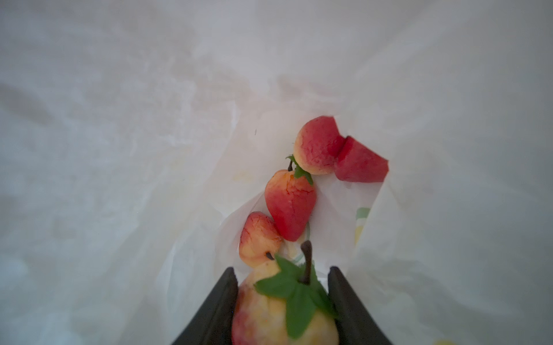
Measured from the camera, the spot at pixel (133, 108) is 0.319 meters away.
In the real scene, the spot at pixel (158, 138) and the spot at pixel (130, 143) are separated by 0.044 meters, point to point.
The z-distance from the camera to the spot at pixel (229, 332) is 0.066 meters.
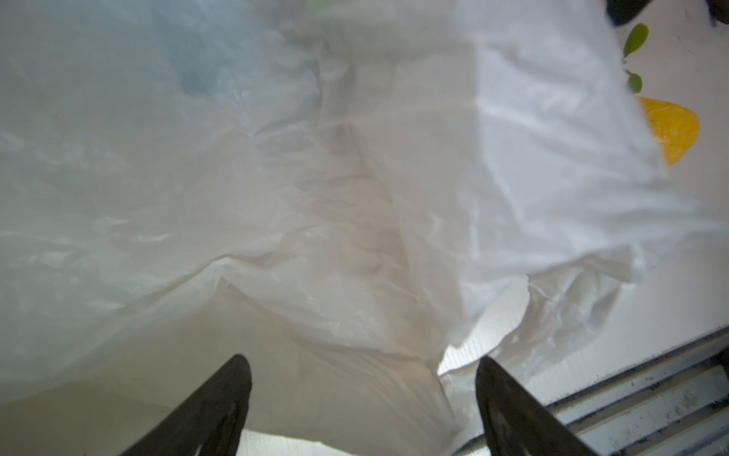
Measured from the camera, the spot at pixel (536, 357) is 0.207 meters away.
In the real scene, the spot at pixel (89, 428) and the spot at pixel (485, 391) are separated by 0.243 meters, point to point.
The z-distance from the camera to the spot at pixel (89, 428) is 0.164 meters.
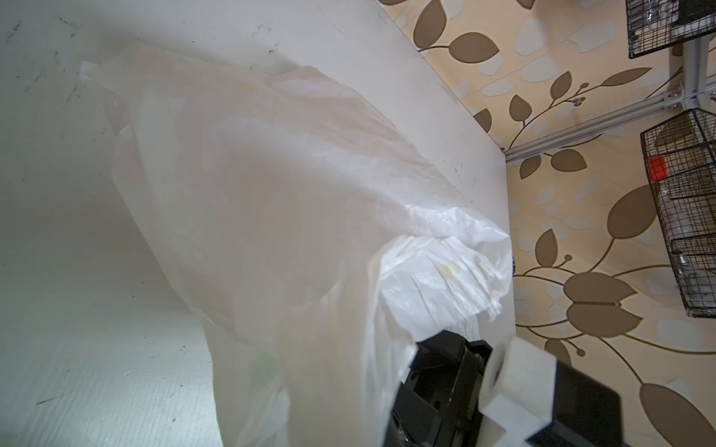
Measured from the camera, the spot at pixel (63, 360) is 0.175 meters away.
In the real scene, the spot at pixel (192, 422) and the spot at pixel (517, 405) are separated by 0.252 meters, point to point.
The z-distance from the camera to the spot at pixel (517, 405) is 0.127 meters.
